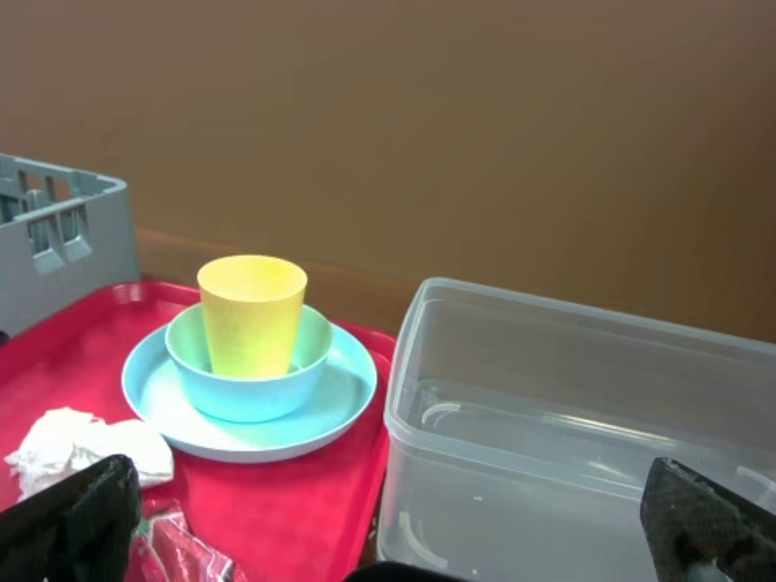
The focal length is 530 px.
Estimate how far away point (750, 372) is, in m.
0.38
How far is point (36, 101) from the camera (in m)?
0.63
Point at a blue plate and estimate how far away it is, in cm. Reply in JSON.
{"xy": [278, 438], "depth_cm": 34.7}
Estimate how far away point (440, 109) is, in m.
0.55
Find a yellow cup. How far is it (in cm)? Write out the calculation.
Location: (251, 283)
Opposite edges: (204, 316), (298, 316)
Apparent span = 298 - 204 = 94 px
True span: about 6.2 cm
Depth = focal length * true span / apparent span = 530 * 6.2 / 94 = 35.0 cm
